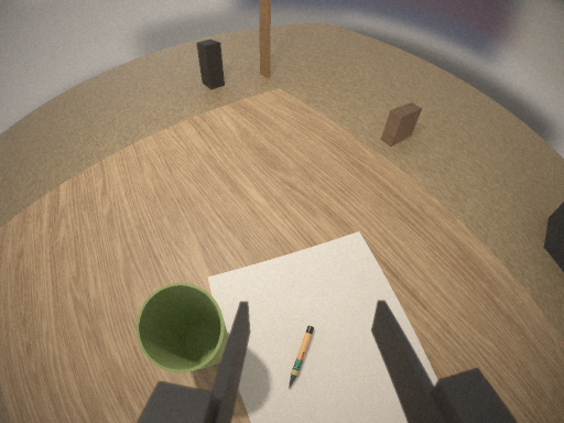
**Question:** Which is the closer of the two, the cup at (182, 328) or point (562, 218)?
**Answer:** The cup at (182, 328)

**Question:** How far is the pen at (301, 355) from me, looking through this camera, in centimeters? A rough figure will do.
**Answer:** Roughly 28 centimeters

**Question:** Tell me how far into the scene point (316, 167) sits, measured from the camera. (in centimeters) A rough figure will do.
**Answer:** Roughly 50 centimeters

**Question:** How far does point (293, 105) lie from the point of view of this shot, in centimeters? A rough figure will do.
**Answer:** Roughly 66 centimeters

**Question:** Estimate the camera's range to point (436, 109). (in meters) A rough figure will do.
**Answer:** Roughly 2.13 meters

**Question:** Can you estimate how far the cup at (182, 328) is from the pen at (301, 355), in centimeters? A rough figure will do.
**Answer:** Roughly 16 centimeters

